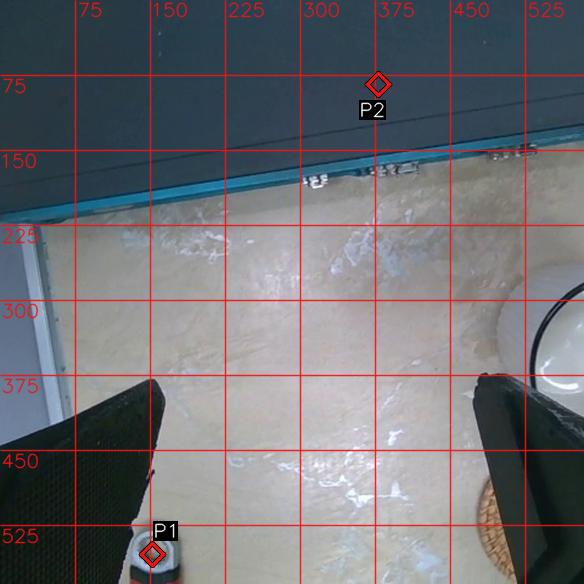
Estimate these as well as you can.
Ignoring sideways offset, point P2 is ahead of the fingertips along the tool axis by 19 cm.
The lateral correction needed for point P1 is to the left.
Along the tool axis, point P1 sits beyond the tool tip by 3 cm.
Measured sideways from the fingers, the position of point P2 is 2 cm to the right.
